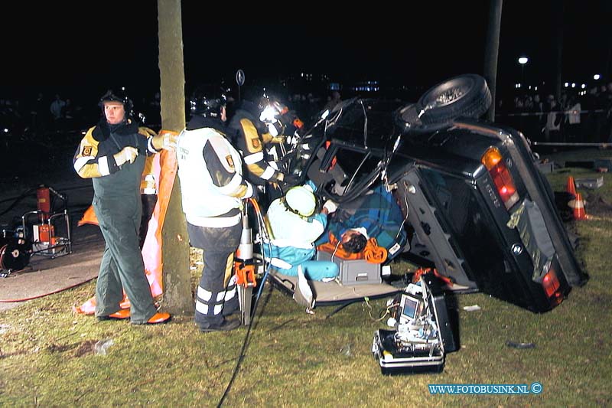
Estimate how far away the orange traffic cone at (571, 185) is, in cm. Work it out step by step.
Endpoints: (572, 176), (572, 195)
True size ~ 28.0 cm
Size in the image = 195 - 176 = 19 px
Focal length ~ 620 px
Distance from the camera = focal length * true size / size in the image = 620 * 28.0 / 19 = 913.7 cm
